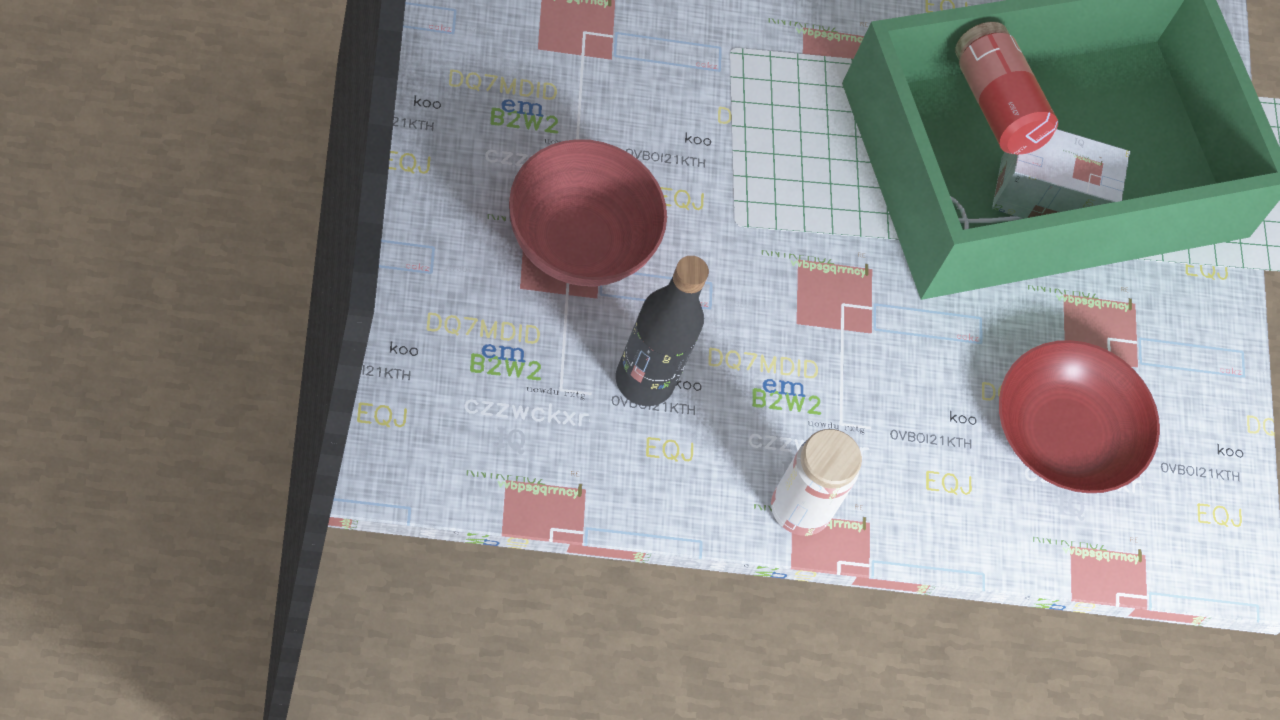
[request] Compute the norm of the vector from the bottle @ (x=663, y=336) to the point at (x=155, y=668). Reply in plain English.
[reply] About 3.5 feet, straight-line.
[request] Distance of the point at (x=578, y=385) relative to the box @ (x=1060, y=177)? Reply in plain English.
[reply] 1.8 feet
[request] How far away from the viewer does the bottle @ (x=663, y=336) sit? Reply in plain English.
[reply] The camera is 8.3 feet from the bottle @ (x=663, y=336).
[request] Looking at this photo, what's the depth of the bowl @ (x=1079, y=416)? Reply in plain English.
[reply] Roughly 8.9 feet.
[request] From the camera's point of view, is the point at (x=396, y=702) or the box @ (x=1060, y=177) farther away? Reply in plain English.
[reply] The point at (x=396, y=702) is farther.
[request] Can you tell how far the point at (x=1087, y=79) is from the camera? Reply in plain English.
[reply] About 9.5 feet.
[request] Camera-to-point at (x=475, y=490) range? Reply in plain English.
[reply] That's 8.4 feet.
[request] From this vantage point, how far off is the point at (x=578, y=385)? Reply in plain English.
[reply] Its depth is about 8.7 feet.
